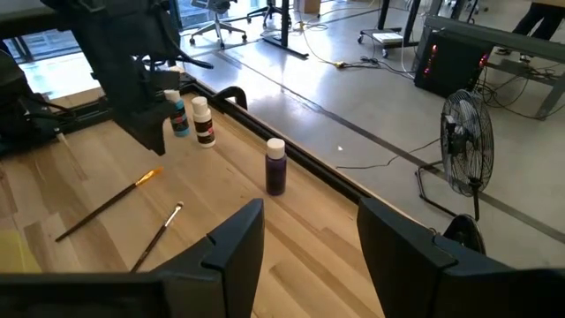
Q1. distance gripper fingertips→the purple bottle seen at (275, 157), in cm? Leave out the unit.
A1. 32.5

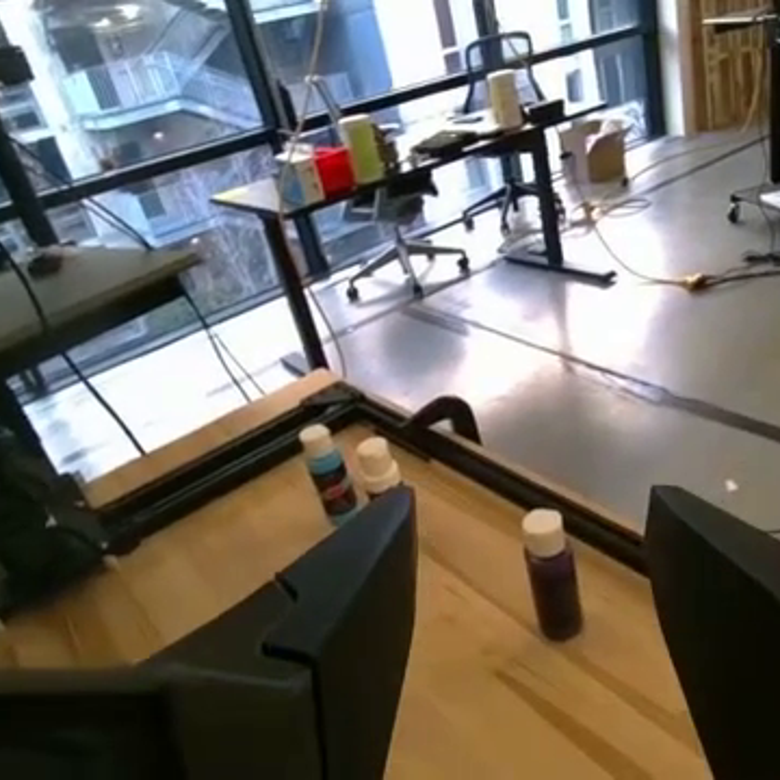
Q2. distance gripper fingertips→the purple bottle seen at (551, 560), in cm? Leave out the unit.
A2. 38.1

